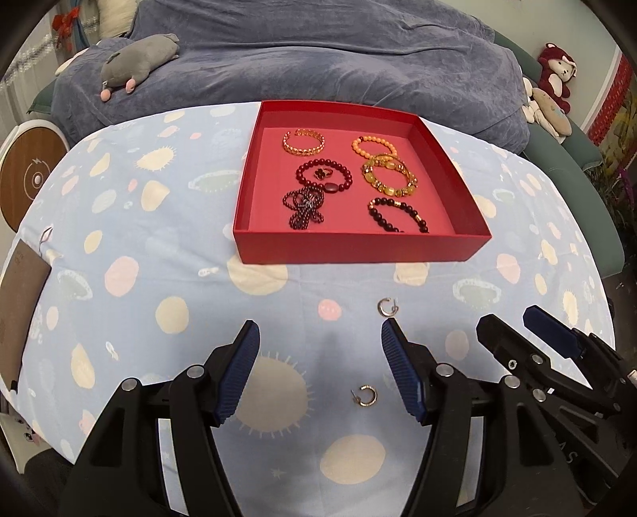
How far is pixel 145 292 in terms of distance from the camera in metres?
0.186

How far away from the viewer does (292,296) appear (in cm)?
20.4

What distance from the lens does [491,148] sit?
1.374 feet

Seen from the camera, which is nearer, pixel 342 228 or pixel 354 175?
pixel 342 228

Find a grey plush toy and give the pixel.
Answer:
(137, 50)

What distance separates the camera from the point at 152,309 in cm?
18.0

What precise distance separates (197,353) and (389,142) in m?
0.372

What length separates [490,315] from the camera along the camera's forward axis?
0.371 feet

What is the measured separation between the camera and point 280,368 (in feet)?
0.569

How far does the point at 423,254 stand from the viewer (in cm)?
22.0

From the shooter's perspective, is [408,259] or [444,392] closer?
[444,392]

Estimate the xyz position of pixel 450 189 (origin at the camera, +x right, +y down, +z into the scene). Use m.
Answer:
(0.163, -0.086, 0.266)

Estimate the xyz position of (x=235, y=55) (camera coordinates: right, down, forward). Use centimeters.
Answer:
(-35.2, -85.3, 71.7)

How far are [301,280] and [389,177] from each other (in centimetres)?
18.3

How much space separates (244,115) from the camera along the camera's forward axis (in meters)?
0.350

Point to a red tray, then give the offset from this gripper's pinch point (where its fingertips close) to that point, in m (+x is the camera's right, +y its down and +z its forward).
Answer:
(358,250), offset (0.033, -0.042, 0.074)

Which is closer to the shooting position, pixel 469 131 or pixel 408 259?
pixel 408 259

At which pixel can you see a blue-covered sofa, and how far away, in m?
(318,51), 0.735 m

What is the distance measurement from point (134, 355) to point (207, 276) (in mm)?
103

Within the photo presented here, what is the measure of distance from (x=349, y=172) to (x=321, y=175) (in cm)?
3.5
